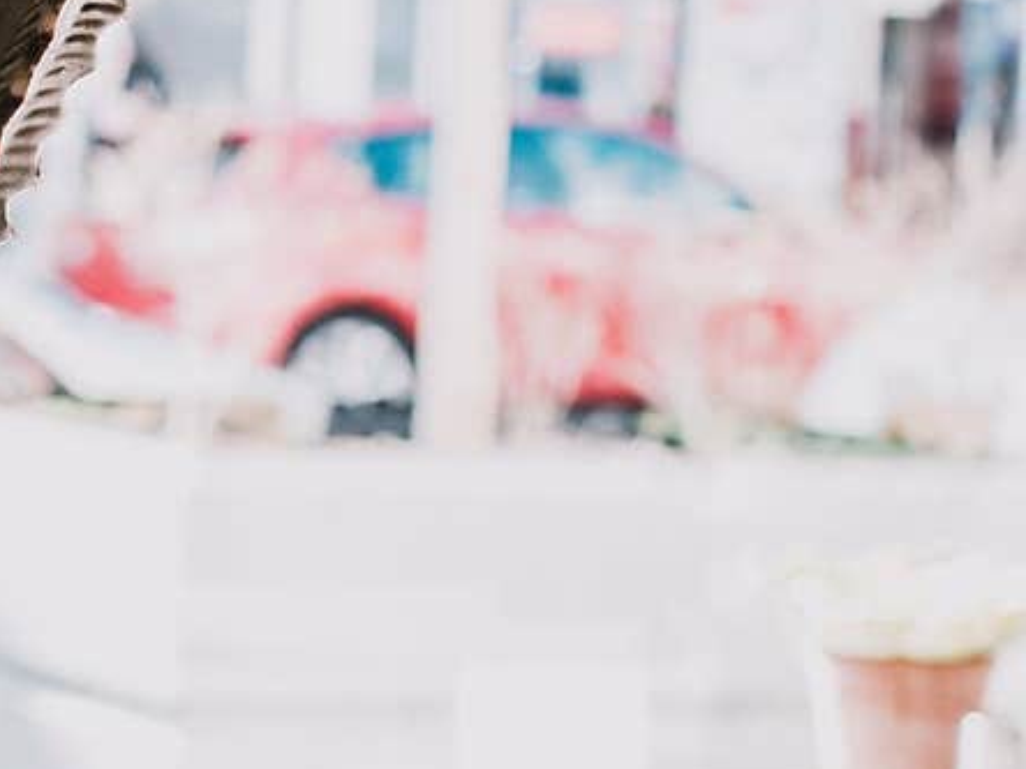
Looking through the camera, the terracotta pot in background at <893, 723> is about 379.3cm away.
